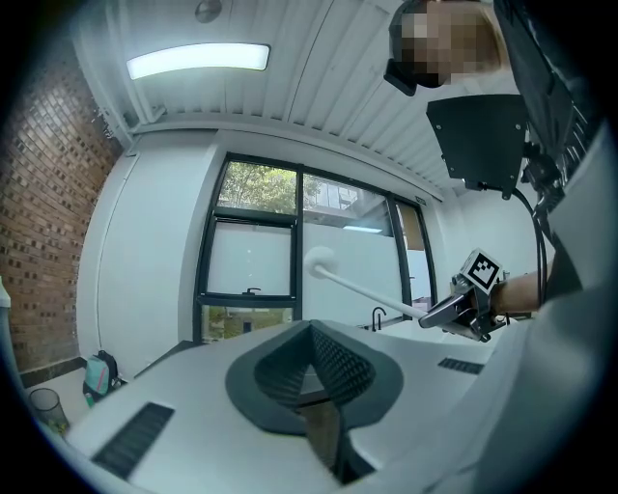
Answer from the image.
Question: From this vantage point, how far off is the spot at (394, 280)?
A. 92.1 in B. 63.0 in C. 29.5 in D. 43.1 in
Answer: A

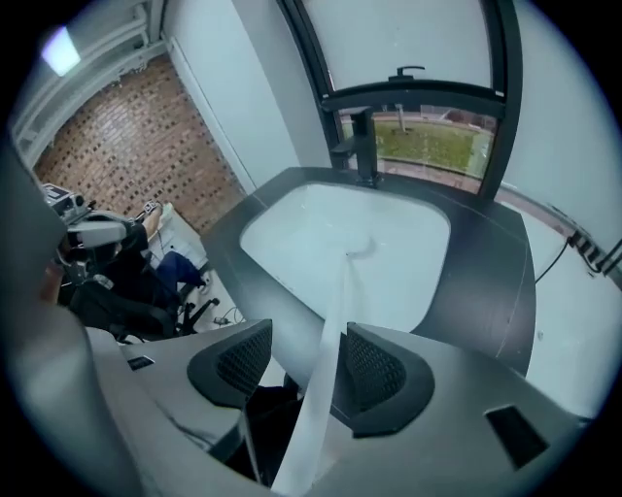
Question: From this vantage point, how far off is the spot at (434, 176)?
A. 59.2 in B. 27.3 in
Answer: B

